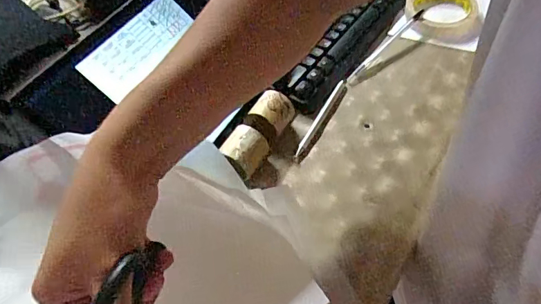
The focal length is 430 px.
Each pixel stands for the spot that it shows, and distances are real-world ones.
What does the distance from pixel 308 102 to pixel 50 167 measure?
0.29 m

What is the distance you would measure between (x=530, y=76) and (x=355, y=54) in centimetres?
31.2

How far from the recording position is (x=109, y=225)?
0.24m

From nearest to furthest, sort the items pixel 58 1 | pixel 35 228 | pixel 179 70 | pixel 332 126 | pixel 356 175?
pixel 179 70 < pixel 35 228 < pixel 356 175 < pixel 332 126 < pixel 58 1

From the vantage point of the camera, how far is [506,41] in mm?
243

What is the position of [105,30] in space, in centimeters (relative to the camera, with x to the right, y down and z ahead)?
(-16.5, -12.2, 42.8)

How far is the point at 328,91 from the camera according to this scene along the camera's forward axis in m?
0.53

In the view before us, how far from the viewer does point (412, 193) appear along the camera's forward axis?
0.43m

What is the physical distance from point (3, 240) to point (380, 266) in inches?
13.54

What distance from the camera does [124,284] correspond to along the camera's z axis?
239 millimetres

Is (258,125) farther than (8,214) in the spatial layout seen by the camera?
Yes

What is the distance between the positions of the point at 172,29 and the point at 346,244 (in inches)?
11.17

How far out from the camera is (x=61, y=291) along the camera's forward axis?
0.811 ft

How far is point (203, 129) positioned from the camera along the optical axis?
0.31 metres

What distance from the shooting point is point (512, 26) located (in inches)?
9.27

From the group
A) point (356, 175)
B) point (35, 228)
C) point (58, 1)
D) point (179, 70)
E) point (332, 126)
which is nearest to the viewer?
point (179, 70)

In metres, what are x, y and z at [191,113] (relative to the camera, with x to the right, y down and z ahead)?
(-0.056, -0.027, 0.304)

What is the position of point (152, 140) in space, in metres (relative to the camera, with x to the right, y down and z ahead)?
(-0.078, -0.008, 0.284)

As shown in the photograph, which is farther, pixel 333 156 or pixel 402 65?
pixel 402 65

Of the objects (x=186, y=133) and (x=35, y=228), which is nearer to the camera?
(x=186, y=133)

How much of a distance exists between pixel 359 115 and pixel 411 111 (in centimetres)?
6.2

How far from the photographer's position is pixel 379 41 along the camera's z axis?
580mm

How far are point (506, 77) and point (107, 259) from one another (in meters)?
0.26
